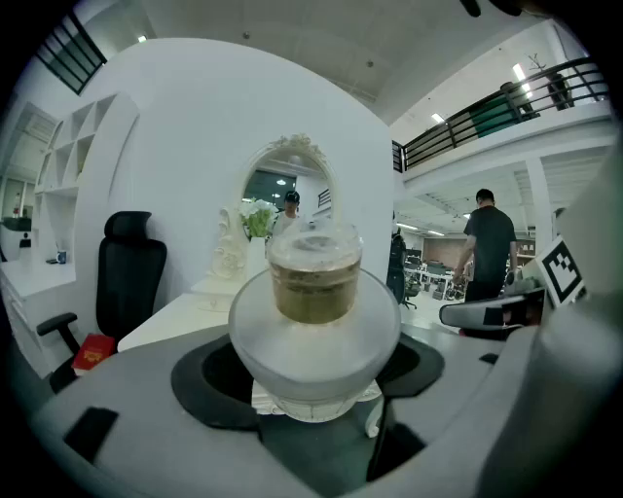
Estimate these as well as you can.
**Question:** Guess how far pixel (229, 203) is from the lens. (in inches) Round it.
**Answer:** 23

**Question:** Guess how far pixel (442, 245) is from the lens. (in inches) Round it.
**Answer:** 164

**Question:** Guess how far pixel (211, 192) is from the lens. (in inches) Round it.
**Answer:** 25

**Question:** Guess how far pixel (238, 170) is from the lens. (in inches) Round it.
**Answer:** 26

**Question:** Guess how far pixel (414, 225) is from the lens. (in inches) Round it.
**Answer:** 159

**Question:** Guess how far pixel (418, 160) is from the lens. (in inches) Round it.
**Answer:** 100

